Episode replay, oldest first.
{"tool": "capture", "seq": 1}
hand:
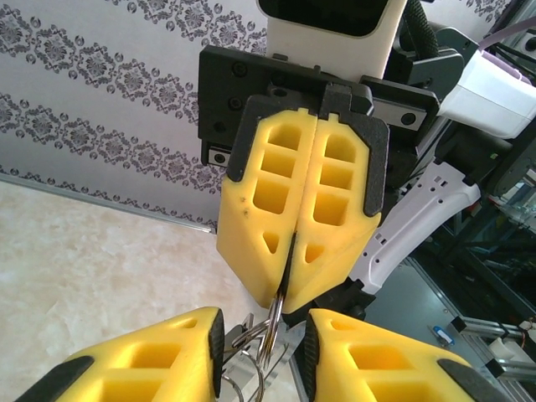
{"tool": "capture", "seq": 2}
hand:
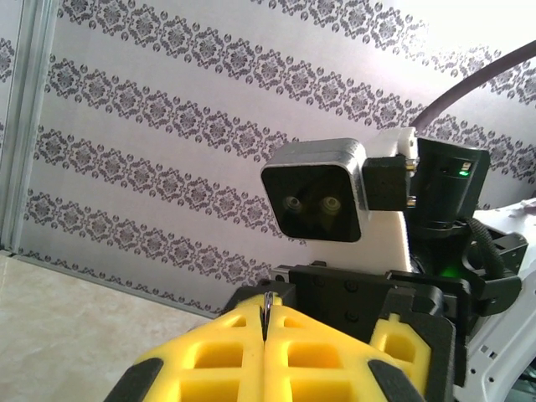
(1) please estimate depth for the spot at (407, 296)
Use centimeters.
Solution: 13.1
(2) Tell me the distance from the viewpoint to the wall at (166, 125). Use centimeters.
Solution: 63.5
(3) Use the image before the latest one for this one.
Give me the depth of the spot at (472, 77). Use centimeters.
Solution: 27.2
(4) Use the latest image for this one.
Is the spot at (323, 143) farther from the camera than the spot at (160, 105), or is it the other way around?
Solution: spot at (160, 105)
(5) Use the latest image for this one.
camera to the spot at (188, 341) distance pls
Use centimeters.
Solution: 7.1
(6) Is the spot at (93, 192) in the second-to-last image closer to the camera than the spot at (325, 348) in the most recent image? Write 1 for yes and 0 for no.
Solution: 0
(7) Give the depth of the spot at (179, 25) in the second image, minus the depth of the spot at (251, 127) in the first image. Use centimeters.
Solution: 47.7
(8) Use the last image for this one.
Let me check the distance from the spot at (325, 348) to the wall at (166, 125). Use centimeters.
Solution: 62.4
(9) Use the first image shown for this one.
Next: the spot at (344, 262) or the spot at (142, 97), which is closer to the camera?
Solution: spot at (344, 262)
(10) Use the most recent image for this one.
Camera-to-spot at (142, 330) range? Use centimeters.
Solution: 54.3
